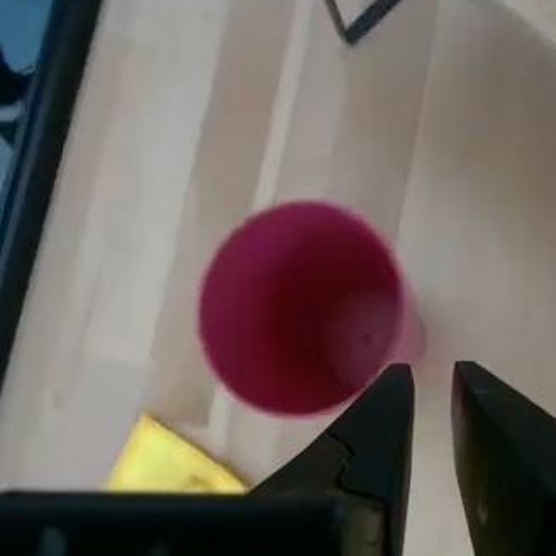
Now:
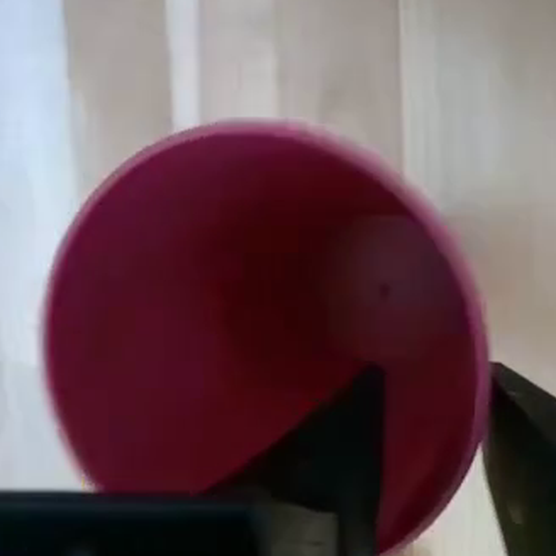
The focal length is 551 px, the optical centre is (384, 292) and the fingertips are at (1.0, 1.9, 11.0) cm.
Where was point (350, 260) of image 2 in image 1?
[347, 312]
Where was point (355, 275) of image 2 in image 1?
[349, 322]
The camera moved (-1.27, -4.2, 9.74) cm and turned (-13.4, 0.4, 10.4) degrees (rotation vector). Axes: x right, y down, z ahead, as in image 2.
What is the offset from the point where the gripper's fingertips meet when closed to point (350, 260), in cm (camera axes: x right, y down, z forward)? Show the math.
Match in image 1: (347, 312)
Lens distortion: small
With the camera's turn undone = (347, 312) rotated by (13.4, -0.4, -10.4) degrees = (335, 189)
Disparity in y = 189 − 260 = -71 px
Pixels from centre = 189 − 292 = -103 px
Depth = (focal length × move down − pixels from centre × move ahead) / disparity = (551 × (-4.2) − (-103) × 9.74) / (-71) = (-2314.2 − (-1003.22)) / (-71) = -1310.98 / (-71) = 18.5 cm
Right of the camera = (x − centre x) × depth / focal length = (350 − 384) × 18.5 / 551 = -1.1 cm
Down from the camera = (y − centre y) × depth / focal length = (260 − 292) × 18.5 / 551 = -1.1 cm
From the fingertips = (right, down, depth) − fingertips = (-1.1, -1.1, 18.5) − (1.0, 1.9, 11.0) = (-2.1, -3.0, 7.5) cm
Between the fingers? no
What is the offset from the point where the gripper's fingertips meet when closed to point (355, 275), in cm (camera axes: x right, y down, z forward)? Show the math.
Match in image 1: (349, 322)
Lens distortion: small
With the camera's turn undone = (349, 322) rotated by (13.4, -0.4, -10.4) degrees = (339, 199)
Disparity in y = 199 − 275 = -76 px
Pixels from centre = 199 − 292 = -93 px
Depth = (focal length × move down − pixels from centre × move ahead) / disparity = (551 × (-4.2) − (-93) × 9.74) / (-76) = (-2314.2 − (-905.82)) / (-76) = -1408.38 / (-76) = 18.5 cm
Right of the camera = (x − centre x) × depth / focal length = (355 − 384) × 18.5 / 551 = -1.0 cm
Down from the camera = (y − centre y) × depth / focal length = (275 − 292) × 18.5 / 551 = -0.6 cm
From the fingertips = (right, down, depth) − fingertips = (-1.0, -0.6, 18.5) − (1.0, 1.9, 11.0) = (-2.0, -2.5, 7.5) cm
Between the fingers? no
